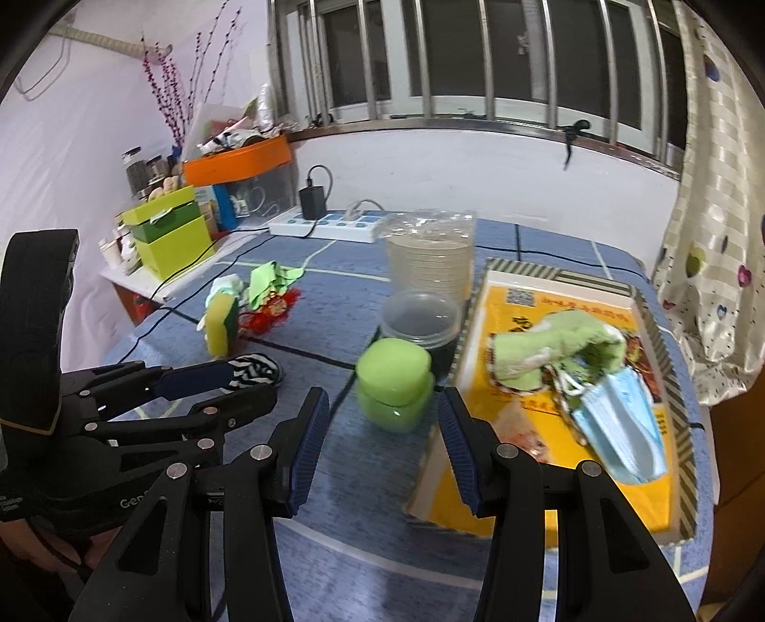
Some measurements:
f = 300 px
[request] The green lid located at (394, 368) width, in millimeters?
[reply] Looks like 51 millimeters.
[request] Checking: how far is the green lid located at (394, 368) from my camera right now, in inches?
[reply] It's roughly 7.9 inches from the lens.
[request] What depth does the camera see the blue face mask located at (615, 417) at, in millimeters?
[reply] Estimated at 138 millimeters.
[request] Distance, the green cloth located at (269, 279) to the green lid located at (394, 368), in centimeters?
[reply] Somewhere around 27.4 centimeters.
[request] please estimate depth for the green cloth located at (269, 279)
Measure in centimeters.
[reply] Close to 39.7 centimeters.
